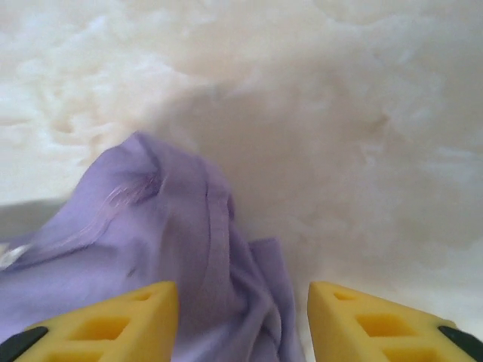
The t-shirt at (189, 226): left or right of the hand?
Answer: Left
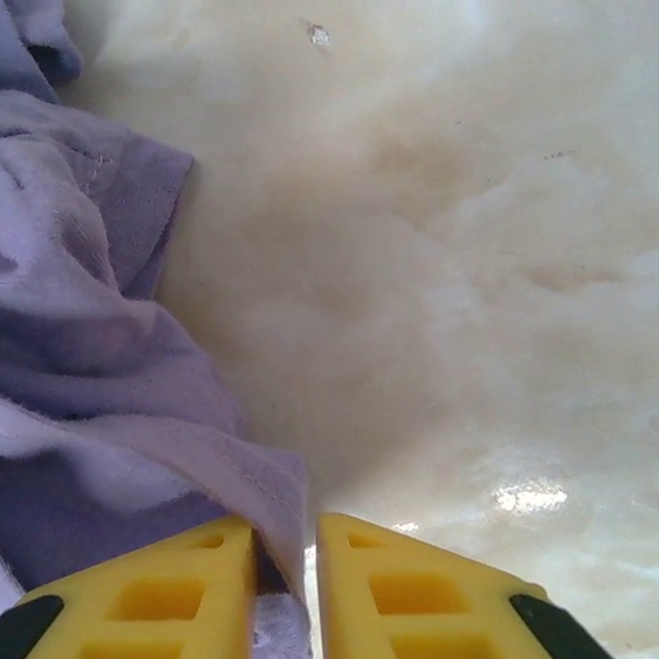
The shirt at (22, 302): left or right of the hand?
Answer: Left
